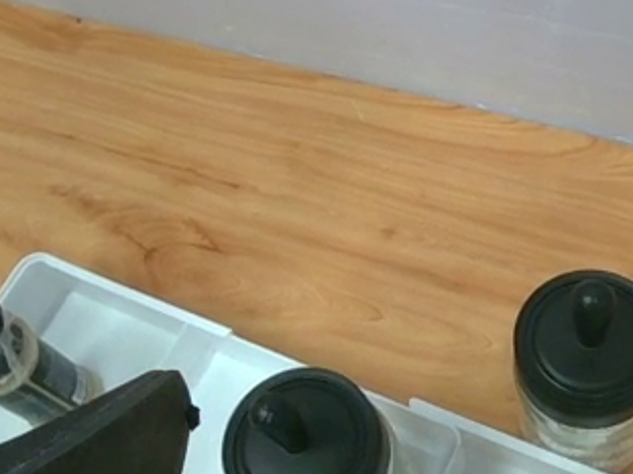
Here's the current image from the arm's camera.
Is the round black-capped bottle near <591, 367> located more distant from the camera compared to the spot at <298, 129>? No
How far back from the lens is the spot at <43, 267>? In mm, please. 512
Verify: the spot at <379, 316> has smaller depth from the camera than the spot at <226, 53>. Yes
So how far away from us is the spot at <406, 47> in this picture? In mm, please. 520
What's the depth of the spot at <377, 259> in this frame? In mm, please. 504
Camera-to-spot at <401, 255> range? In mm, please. 501
